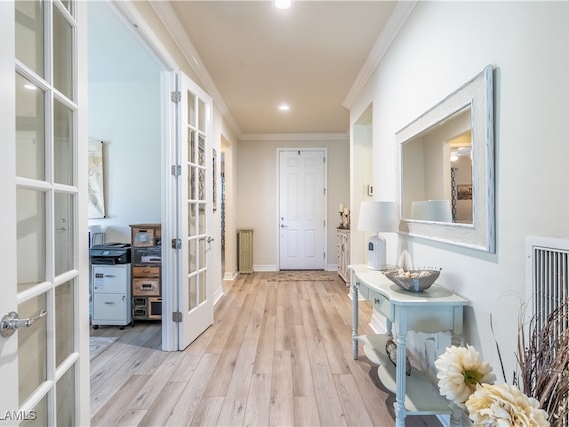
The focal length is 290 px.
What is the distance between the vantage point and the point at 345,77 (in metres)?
3.26

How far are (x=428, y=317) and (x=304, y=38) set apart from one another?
7.77 ft

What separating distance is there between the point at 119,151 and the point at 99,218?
0.81 meters

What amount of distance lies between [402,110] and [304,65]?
1256 mm

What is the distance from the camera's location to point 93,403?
1.81 m

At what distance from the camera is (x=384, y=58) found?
2609 mm

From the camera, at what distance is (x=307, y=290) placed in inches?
173

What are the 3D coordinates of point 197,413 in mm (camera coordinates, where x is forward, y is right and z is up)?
(1721, -516, -1190)

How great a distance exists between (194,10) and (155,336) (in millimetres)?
2847

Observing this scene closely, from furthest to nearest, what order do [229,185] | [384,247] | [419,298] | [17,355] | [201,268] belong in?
[229,185], [201,268], [384,247], [419,298], [17,355]

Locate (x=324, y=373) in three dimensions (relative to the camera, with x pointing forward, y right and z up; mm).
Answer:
(2132, 298, -1184)

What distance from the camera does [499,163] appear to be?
123 centimetres

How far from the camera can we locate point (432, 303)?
4.79 ft

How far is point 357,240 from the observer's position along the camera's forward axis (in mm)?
3965

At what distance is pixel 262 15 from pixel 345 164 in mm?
3826

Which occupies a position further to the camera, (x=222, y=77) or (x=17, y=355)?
(x=222, y=77)

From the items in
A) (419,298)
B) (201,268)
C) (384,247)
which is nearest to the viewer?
(419,298)

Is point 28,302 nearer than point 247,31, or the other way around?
point 28,302

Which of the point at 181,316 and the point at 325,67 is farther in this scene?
the point at 325,67

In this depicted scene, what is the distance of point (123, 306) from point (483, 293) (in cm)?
309

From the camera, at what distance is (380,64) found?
2.72 meters

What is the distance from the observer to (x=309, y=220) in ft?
18.8

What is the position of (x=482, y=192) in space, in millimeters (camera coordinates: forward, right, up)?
(1330, 920, 97)
